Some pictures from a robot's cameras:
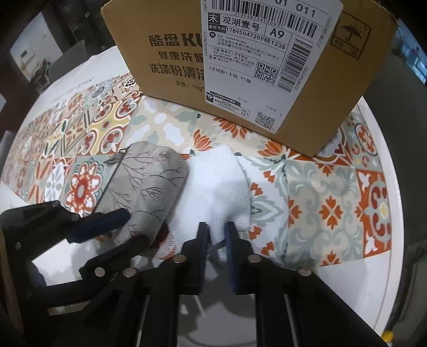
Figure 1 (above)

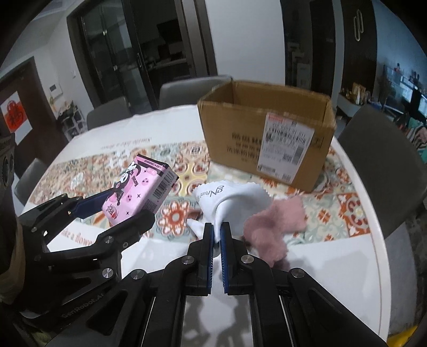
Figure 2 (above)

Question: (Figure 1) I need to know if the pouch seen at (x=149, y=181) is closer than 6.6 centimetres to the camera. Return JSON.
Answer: {"value": false}

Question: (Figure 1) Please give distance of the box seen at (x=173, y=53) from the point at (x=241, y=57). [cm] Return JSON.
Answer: {"value_cm": 5.9}

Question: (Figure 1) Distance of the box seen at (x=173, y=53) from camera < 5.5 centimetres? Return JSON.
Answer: {"value": false}

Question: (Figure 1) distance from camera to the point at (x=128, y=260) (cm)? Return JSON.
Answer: {"value_cm": 9.4}

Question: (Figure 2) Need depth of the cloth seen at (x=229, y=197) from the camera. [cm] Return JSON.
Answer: {"value_cm": 12.0}

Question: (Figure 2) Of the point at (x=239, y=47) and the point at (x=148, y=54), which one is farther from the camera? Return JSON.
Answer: {"value": "point at (x=148, y=54)"}

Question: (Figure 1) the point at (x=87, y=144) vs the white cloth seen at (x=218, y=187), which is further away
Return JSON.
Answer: {"value": "point at (x=87, y=144)"}

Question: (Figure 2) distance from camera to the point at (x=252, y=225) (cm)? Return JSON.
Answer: {"value_cm": 21.0}

